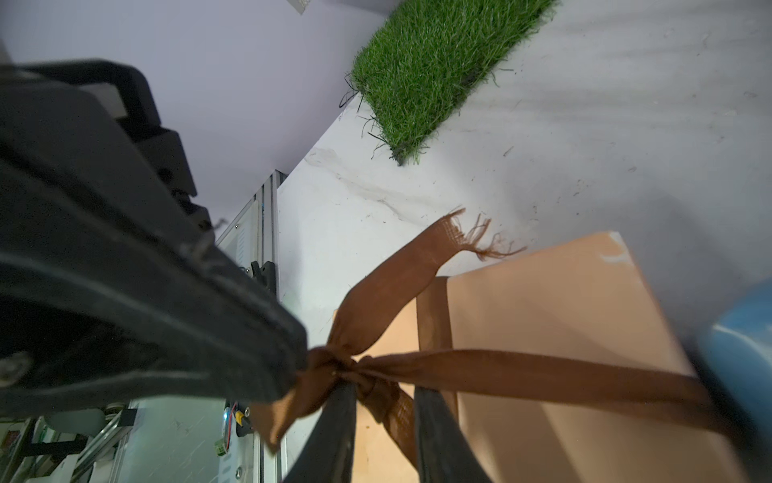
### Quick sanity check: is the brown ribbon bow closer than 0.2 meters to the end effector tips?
Yes.

